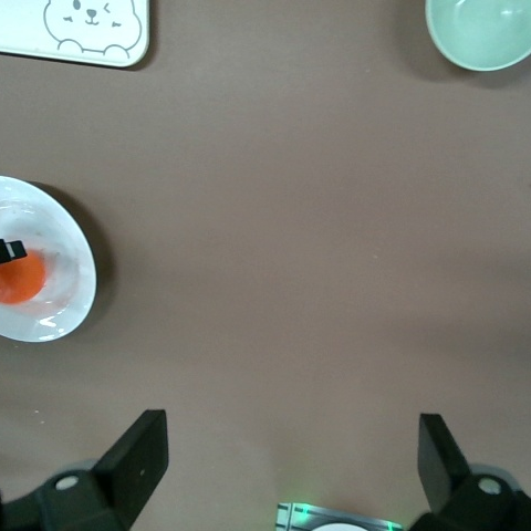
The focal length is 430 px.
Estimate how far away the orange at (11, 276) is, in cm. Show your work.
True size ~ 5.4 cm
Edges: (6, 263), (22, 301)
Apparent size = sqrt((22 - 6)**2 + (301 - 263)**2) = 41 px
Distance from the camera = focal length * true size / apparent size = 430 * 5.4 / 41 = 56.6 cm
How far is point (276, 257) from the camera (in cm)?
54.8
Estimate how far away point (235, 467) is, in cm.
65.3
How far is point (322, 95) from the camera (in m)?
0.49
